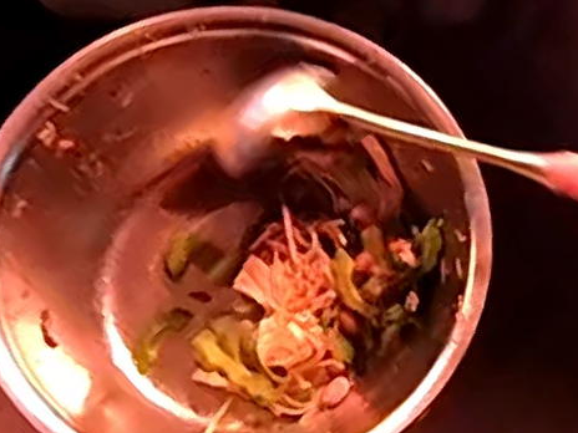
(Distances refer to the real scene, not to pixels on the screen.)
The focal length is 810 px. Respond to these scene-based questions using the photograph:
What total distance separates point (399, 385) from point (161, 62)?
0.841ft

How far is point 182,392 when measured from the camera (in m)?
0.535

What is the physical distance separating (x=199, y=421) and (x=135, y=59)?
0.755 feet

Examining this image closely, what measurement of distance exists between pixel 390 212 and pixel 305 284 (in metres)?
0.075

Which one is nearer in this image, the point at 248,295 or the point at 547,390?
the point at 248,295

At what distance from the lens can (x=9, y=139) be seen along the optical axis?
50.2 centimetres

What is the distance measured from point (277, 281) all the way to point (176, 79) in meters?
0.147

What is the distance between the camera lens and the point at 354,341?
1.747ft

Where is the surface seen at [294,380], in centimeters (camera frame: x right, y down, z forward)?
(0.4, 10.6, 52.4)

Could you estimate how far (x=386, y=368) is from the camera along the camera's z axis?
52.6cm

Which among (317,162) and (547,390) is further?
(547,390)

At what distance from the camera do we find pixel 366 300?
20.86 inches

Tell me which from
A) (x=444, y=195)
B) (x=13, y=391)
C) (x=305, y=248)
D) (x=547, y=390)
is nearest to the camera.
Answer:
(x=13, y=391)

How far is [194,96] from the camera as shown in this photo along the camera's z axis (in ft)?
1.844

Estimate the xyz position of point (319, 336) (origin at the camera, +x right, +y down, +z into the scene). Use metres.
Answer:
(0.020, 0.079, 0.531)

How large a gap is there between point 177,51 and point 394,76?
139 mm

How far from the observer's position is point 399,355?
0.525 meters

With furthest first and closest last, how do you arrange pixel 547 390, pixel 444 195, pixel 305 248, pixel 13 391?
pixel 547 390
pixel 305 248
pixel 444 195
pixel 13 391

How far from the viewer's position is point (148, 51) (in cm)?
53.1

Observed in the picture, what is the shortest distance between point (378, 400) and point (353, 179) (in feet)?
0.494

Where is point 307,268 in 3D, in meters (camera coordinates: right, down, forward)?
(0.013, 0.035, 0.553)

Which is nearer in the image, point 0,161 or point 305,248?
point 0,161

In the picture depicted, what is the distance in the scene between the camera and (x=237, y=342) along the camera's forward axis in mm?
537
